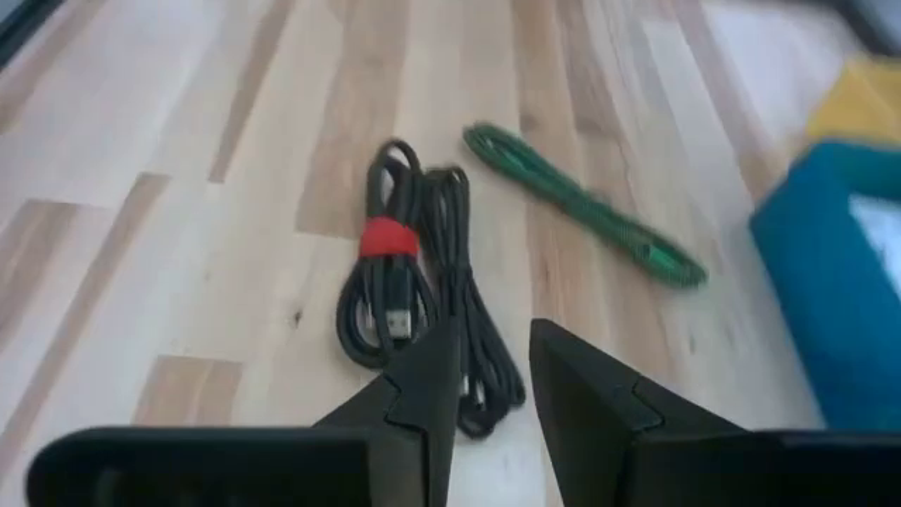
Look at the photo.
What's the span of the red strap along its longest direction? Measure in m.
0.027 m
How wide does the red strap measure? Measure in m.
0.018 m
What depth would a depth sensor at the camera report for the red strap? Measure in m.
0.225 m
